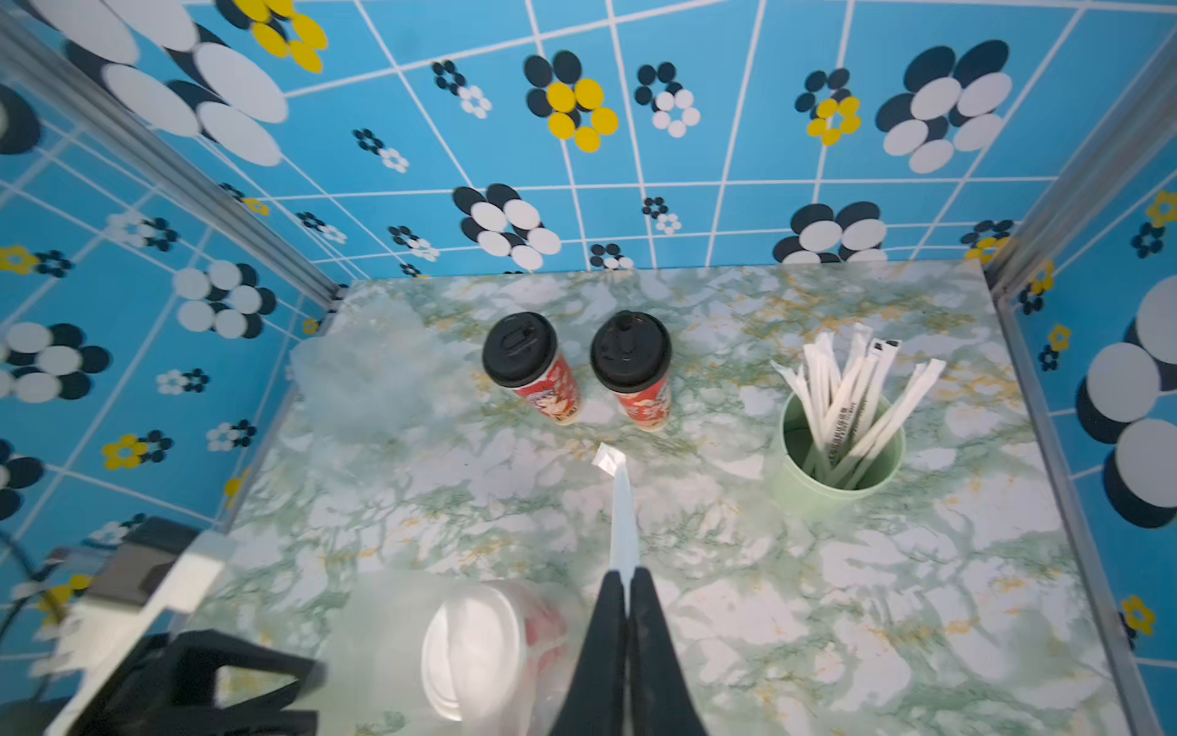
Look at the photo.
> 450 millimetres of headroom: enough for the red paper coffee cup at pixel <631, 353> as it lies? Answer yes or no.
Yes
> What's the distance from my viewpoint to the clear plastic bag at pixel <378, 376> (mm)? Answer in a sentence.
The camera is 696 millimetres from the clear plastic bag at pixel <378, 376>.
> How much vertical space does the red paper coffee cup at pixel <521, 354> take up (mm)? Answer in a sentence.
Its top is 180 millimetres up.
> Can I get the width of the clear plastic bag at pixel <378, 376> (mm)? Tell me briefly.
Around 276 millimetres, I'd say.
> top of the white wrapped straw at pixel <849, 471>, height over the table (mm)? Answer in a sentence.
Its top is 220 millimetres up.
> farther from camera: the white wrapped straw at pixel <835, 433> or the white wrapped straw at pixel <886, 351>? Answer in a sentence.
The white wrapped straw at pixel <835, 433> is the more distant one.
